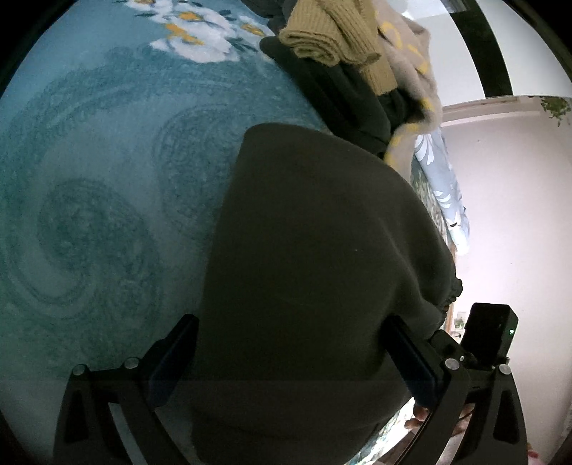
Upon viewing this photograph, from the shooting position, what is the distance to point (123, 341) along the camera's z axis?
84 millimetres

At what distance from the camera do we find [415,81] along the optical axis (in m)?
0.190

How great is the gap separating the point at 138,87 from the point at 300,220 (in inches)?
5.53

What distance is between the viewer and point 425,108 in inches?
7.83

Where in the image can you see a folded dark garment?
(315,268)

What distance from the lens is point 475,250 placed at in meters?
0.986

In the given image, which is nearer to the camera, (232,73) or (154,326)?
(154,326)

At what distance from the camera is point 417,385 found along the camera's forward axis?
0.218 feet

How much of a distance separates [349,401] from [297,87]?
0.266 meters

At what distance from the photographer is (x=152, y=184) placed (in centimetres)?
10.2

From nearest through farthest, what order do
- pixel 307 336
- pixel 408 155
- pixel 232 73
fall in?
1. pixel 307 336
2. pixel 232 73
3. pixel 408 155

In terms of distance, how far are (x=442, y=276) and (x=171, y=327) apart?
186 millimetres

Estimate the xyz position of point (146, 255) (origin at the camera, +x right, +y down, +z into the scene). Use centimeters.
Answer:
(-7.6, 0.5, 9.8)

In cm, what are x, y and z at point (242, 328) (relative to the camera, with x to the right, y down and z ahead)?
(-2.0, 3.6, 8.9)

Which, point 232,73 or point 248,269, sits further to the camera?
point 232,73

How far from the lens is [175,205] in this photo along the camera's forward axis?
111 mm

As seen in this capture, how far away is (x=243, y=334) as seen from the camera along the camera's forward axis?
88mm
